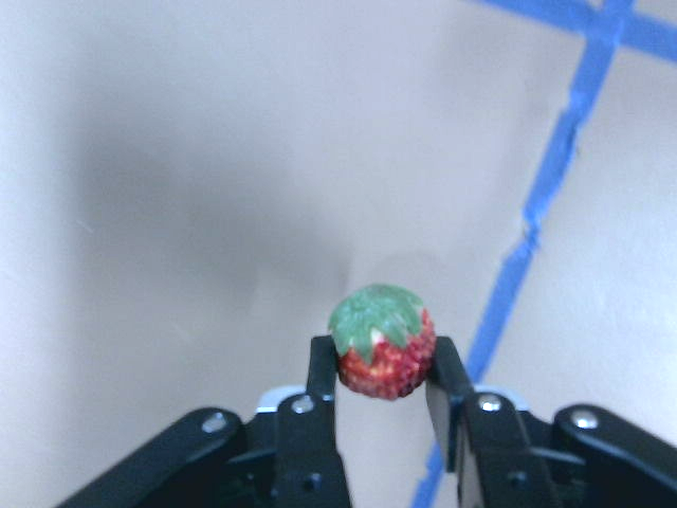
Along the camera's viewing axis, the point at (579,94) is 155 mm out.
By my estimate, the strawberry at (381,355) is 137 mm from the camera.
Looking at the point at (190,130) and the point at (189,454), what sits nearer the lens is the point at (189,454).
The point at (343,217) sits 167 mm from the camera.
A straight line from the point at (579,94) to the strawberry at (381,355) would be 102 mm long.
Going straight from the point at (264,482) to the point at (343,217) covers 100 mm.
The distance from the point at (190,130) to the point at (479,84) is 91 mm.
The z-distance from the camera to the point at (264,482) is 80 mm.
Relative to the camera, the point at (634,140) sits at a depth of 161 mm.
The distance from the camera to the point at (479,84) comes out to 153 mm.
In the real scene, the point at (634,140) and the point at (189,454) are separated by 159 mm, point to point.
